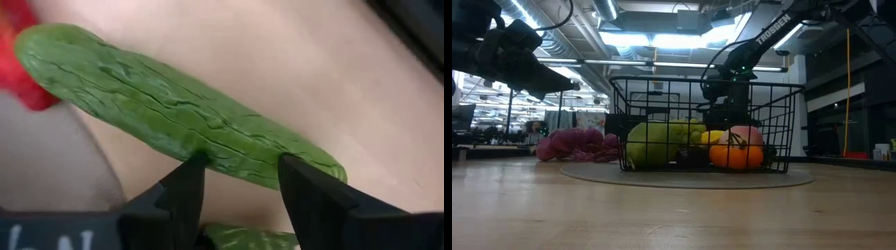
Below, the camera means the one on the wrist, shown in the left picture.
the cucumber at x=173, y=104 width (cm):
3.8
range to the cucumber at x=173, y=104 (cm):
9.7
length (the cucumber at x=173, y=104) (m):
0.122
